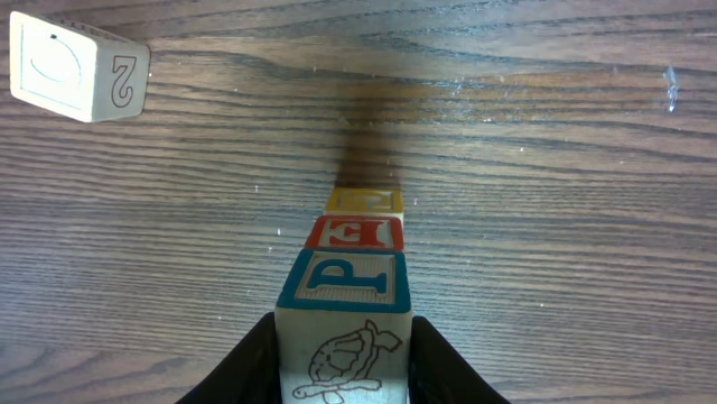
i need the depth for the tower at (343, 279)
1: 8.8 cm 2: 15.3 cm
Answer: 1
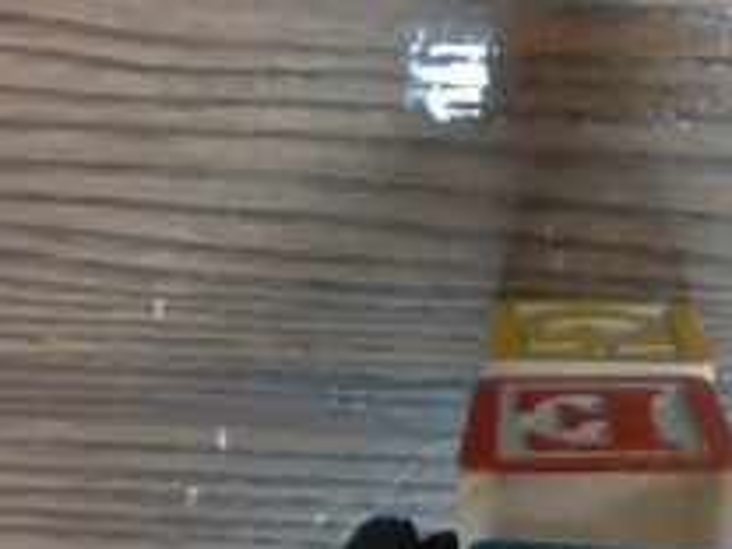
i need the depth for the yellow cube at (592, 332)
1: 16.0 cm 2: 32.9 cm
Answer: 1
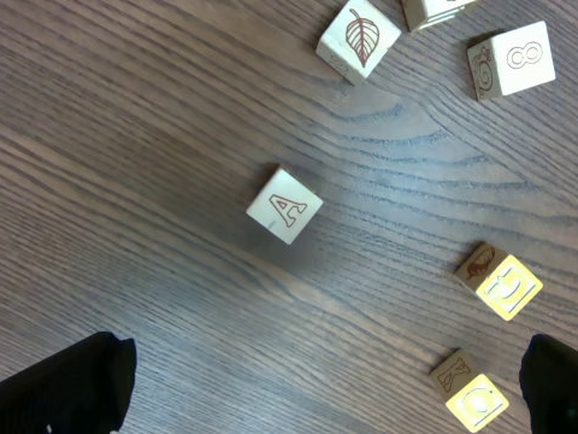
i need the depth for pixel (300, 327)
1: 25.2 cm 2: 41.6 cm
Answer: 1
